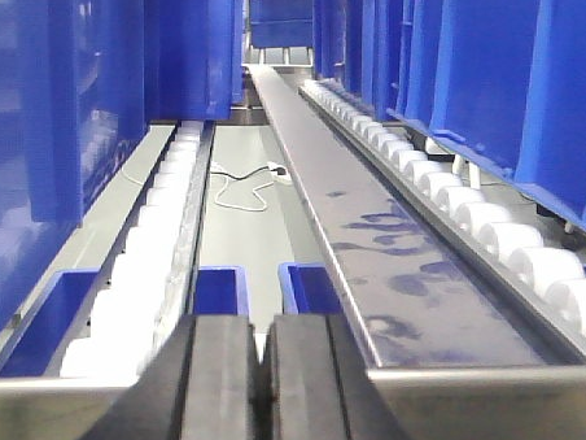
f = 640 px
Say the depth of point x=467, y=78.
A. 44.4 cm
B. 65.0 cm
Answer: A. 44.4 cm
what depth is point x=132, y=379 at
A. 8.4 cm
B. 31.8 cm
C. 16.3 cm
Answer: C. 16.3 cm
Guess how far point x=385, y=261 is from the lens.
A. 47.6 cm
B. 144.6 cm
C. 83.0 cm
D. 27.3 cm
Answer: D. 27.3 cm
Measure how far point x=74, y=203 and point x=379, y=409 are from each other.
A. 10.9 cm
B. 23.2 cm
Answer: B. 23.2 cm
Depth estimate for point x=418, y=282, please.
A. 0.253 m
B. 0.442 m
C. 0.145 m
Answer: A. 0.253 m
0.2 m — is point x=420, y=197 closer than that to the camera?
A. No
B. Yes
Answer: A. No
